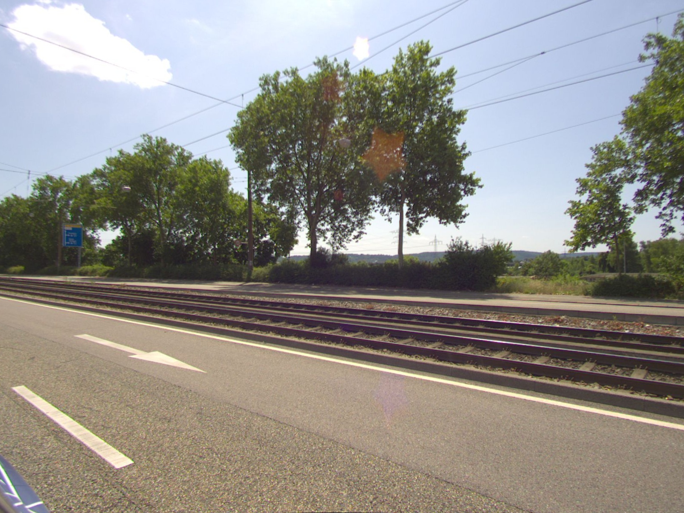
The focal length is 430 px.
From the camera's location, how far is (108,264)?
243 ft

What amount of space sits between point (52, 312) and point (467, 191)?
25.2 metres

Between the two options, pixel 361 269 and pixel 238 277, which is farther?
pixel 238 277

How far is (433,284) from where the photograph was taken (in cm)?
2798

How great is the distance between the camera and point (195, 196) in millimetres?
44834

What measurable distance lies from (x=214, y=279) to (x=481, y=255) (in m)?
26.7

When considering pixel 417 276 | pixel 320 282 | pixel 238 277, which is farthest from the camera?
pixel 238 277

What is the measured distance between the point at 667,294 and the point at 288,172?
3006cm

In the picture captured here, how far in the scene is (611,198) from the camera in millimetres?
21774

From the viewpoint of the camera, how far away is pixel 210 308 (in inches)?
600

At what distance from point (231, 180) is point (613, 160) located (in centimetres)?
3361

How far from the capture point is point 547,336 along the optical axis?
881cm

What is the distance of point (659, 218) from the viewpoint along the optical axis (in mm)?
21508

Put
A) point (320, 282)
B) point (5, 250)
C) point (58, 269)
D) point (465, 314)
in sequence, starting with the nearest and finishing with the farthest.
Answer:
point (465, 314), point (320, 282), point (58, 269), point (5, 250)

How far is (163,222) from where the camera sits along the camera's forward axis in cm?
5374

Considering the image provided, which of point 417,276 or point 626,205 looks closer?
point 626,205

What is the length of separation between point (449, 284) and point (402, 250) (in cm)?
499

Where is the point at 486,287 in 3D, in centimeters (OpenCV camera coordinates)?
(879, 181, 2609)

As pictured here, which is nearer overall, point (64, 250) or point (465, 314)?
point (465, 314)

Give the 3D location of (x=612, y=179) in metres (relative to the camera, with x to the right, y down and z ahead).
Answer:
(13.87, -3.85, 22.02)

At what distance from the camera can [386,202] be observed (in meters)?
31.2

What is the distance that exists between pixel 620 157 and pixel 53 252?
8185 centimetres

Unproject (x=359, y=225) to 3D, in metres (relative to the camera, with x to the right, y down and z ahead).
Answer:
(1.38, -2.37, 33.92)
